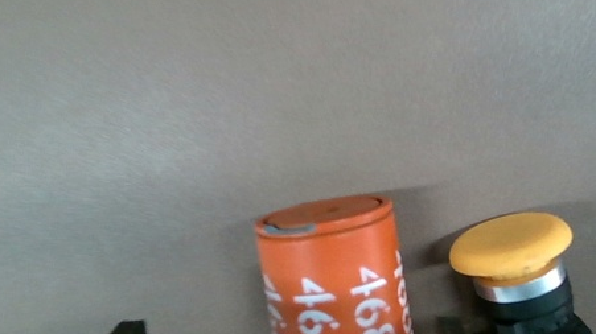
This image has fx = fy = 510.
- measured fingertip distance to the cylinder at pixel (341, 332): 0.02 m
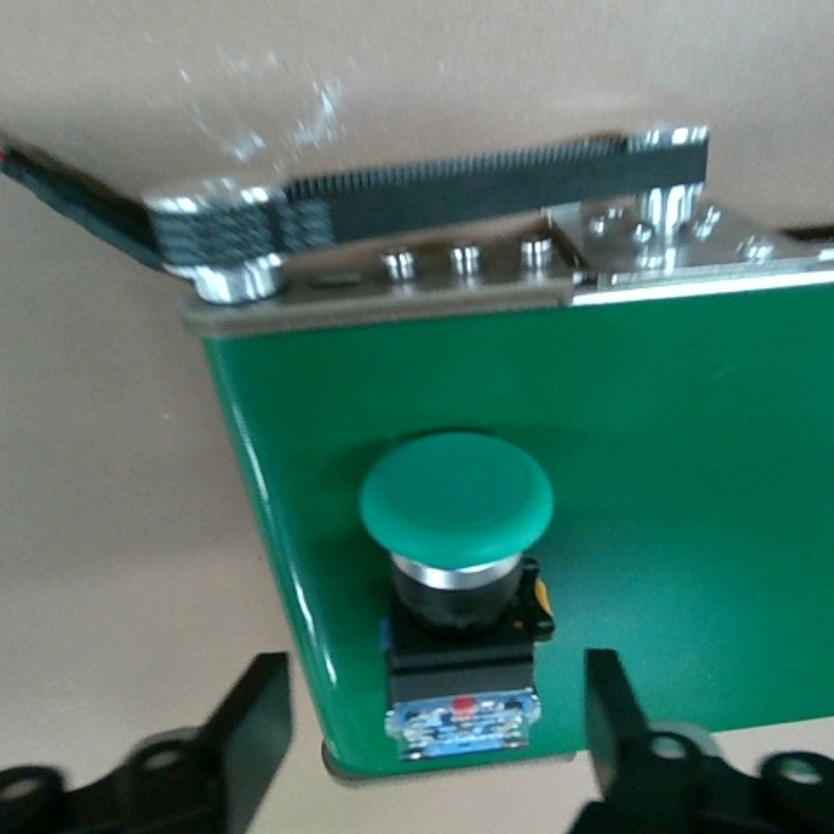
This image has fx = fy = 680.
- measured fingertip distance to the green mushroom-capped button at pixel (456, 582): 0.03 m
